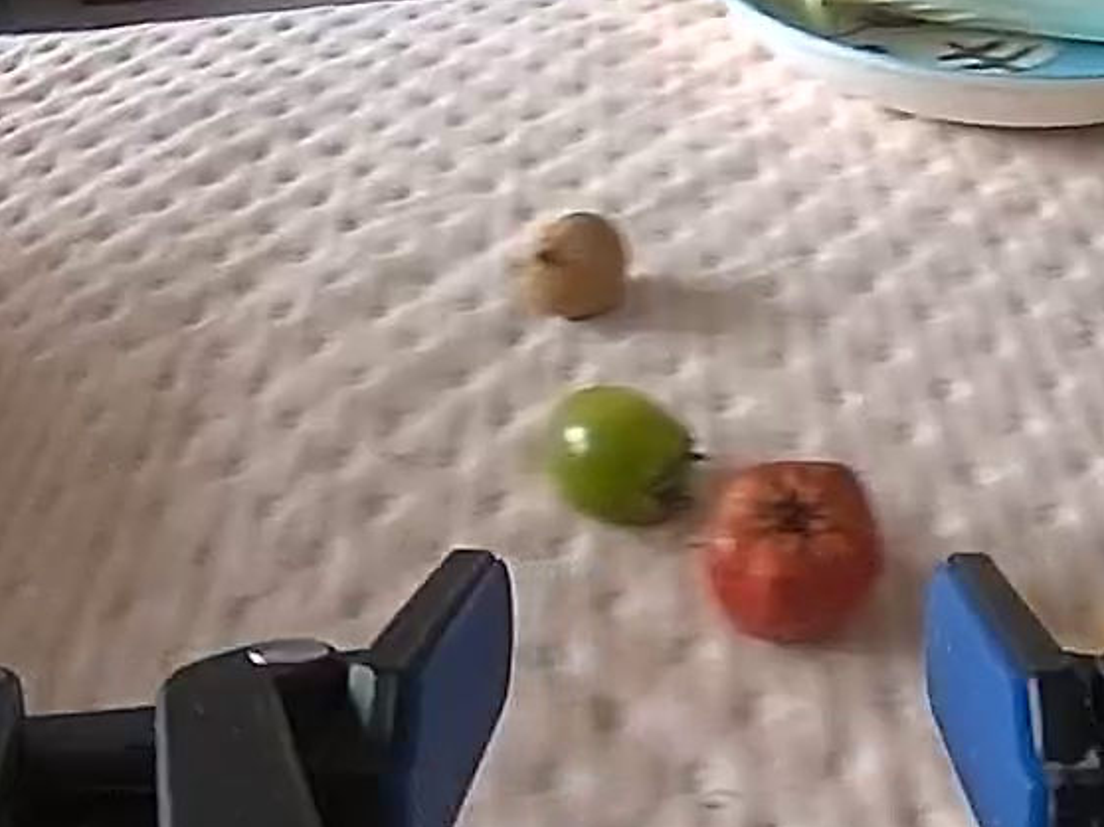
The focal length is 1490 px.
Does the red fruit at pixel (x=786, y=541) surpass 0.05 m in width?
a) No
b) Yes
a) No
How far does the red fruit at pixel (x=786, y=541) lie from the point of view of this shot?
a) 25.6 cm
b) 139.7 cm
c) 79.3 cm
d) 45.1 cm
a) 25.6 cm
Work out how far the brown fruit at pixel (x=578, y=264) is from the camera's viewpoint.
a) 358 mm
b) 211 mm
a) 358 mm
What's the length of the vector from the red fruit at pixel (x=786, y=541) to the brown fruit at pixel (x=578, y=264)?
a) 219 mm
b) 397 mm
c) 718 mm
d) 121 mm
d) 121 mm
